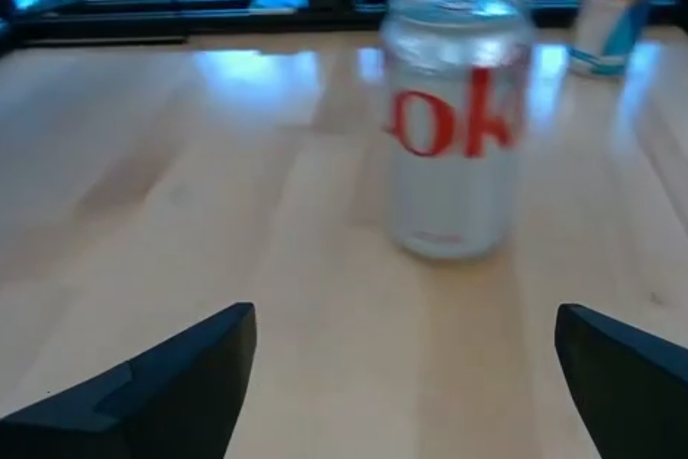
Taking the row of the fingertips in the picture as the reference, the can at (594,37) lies above it.
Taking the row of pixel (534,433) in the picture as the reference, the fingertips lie above it.
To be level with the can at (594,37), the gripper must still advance 31 cm.
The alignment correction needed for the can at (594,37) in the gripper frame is 17 cm right and 8 cm up.
